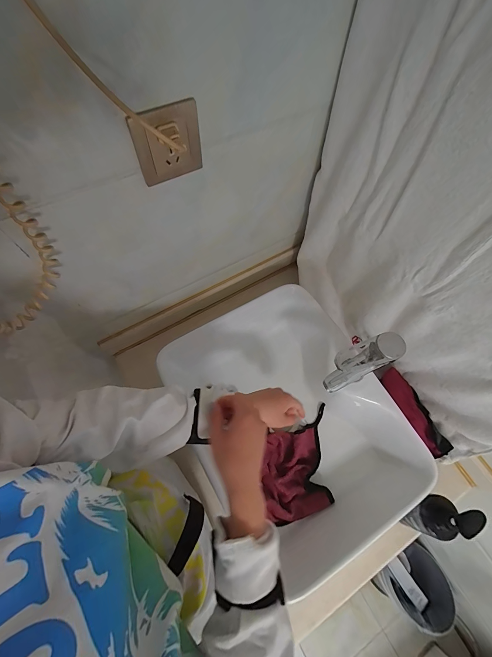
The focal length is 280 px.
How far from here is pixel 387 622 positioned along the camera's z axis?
1.06 metres

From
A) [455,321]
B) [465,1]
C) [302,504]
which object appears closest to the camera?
[465,1]

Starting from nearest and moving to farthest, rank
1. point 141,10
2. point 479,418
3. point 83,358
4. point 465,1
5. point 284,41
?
point 141,10, point 465,1, point 284,41, point 479,418, point 83,358

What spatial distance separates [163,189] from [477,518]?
0.70 metres

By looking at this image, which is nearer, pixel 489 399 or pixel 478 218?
pixel 478 218

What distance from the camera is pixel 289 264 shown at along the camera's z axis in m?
0.81

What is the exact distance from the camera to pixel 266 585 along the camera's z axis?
0.28 m

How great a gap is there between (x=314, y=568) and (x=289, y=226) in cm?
67.6

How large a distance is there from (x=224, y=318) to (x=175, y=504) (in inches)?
13.81

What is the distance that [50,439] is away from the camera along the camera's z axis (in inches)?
11.09

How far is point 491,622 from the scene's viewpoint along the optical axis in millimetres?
891

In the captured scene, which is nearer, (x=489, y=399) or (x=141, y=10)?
(x=141, y=10)

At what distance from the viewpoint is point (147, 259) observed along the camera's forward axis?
52.0 centimetres

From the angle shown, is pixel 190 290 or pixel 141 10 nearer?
pixel 141 10

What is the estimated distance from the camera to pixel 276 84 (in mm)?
388

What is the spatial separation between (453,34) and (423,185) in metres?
0.15

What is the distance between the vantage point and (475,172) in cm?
33.5

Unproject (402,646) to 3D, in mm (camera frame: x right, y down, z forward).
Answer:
(567, 1153, 1033)

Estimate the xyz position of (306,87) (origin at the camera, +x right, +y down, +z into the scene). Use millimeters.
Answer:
(88, -348, 411)

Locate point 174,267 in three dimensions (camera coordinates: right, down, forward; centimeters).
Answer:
(-14.5, -12.5, 58.0)

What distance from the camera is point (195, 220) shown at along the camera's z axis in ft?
1.66

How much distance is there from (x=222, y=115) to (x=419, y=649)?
1.71 m

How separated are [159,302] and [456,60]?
58.4 cm
